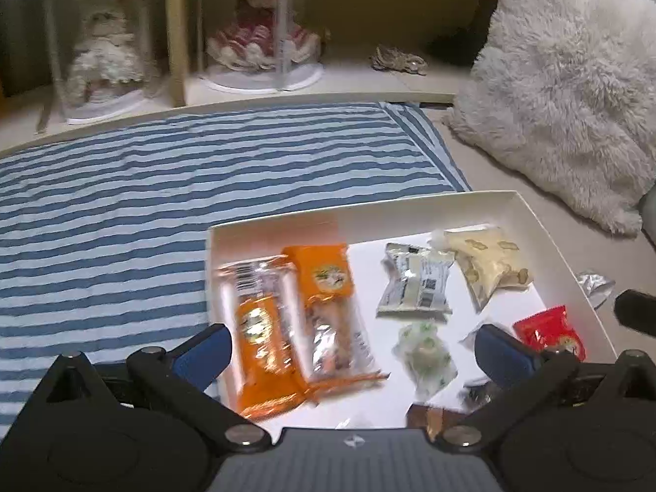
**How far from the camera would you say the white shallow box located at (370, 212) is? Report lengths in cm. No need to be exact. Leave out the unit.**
34

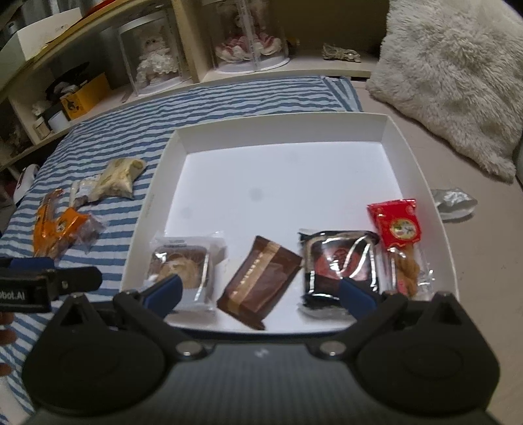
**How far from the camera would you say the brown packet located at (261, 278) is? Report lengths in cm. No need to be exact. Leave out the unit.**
23

